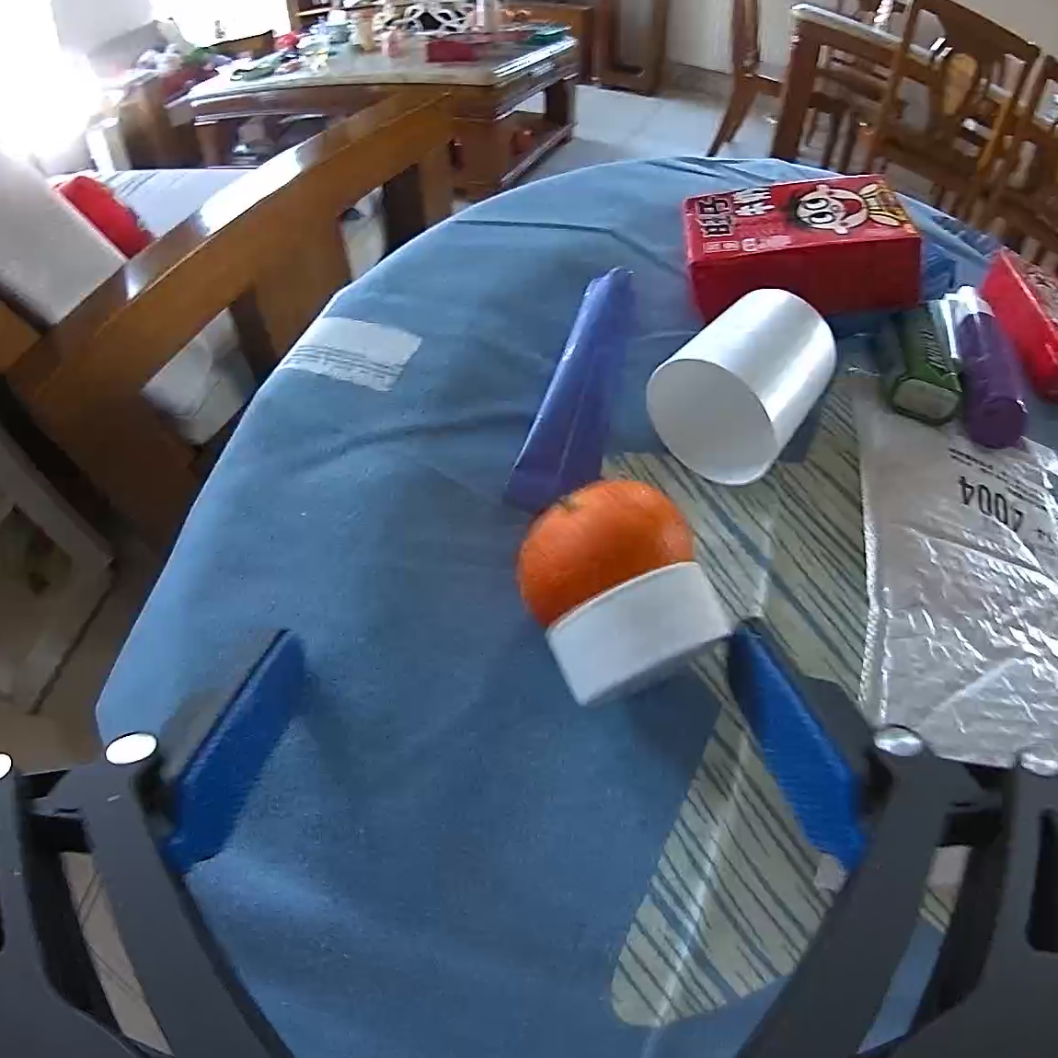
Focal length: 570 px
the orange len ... 3.7 centimetres
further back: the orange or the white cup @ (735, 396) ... The white cup
